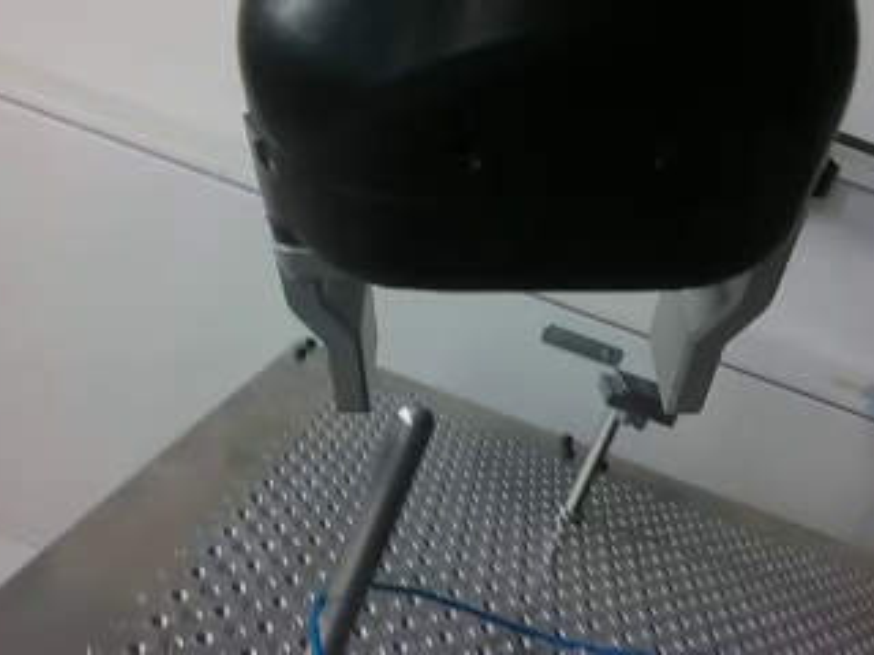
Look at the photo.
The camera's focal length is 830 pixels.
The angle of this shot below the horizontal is 14 degrees.
